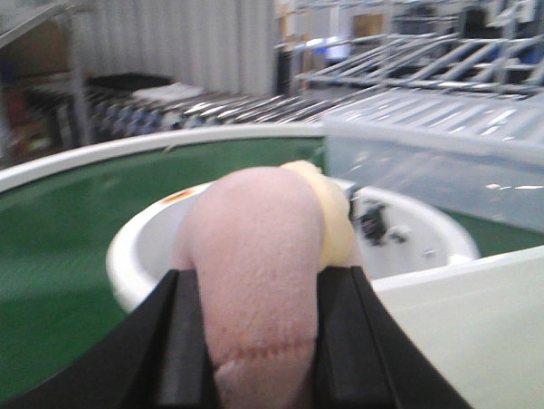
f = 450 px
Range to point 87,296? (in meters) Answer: 0.754 m
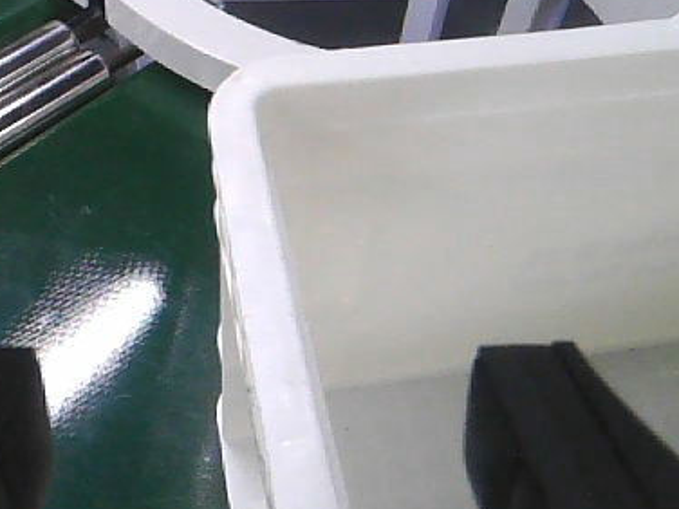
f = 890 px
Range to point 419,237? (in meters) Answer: 0.364 m
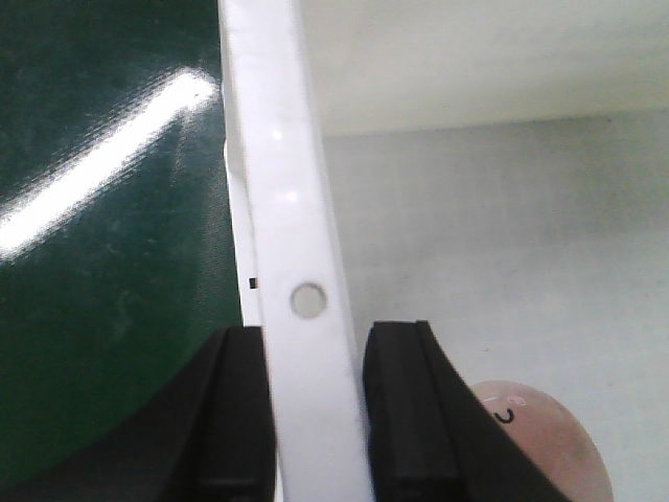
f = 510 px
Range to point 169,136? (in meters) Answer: 0.346 m
